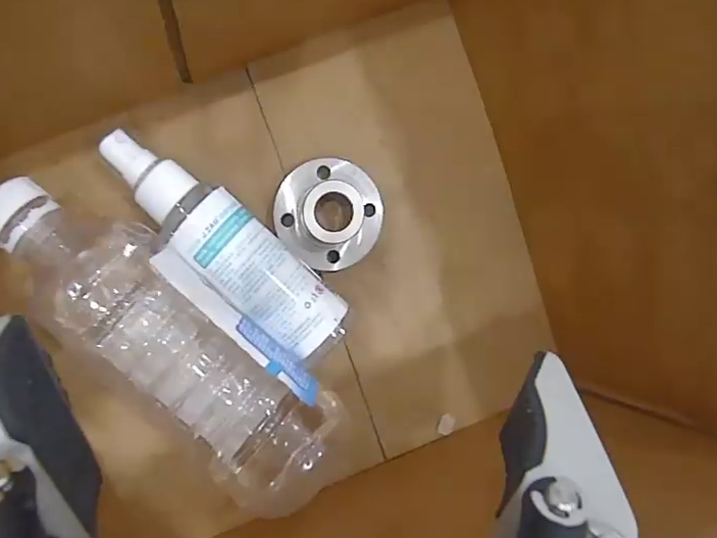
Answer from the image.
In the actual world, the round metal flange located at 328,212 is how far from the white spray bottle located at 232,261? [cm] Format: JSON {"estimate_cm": 6.4}
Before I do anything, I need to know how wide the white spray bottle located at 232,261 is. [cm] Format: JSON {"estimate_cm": 3.6}
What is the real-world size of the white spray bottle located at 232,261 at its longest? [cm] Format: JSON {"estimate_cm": 14.3}
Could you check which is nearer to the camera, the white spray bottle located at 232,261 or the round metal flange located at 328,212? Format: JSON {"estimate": "white spray bottle"}
